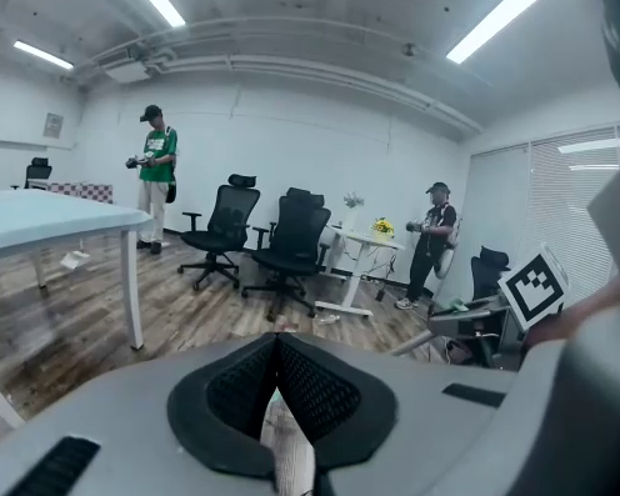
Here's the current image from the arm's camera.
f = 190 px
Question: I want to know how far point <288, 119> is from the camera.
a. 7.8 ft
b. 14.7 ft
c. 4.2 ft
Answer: a. 7.8 ft

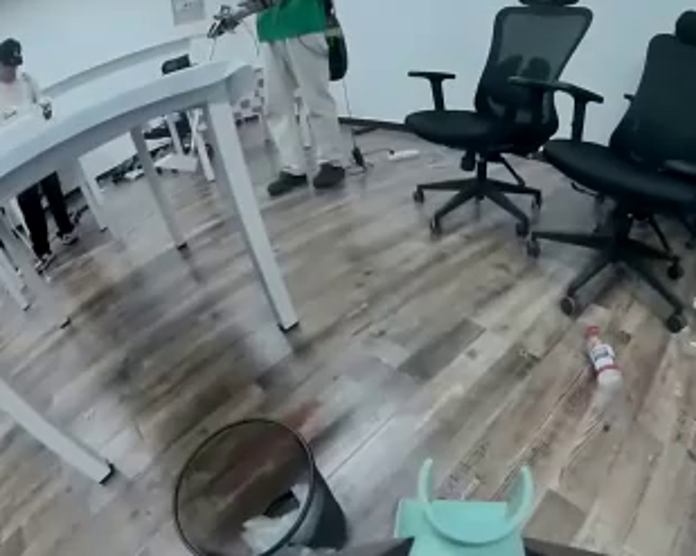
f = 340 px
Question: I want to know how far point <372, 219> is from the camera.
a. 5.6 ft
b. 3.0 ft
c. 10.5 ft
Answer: a. 5.6 ft

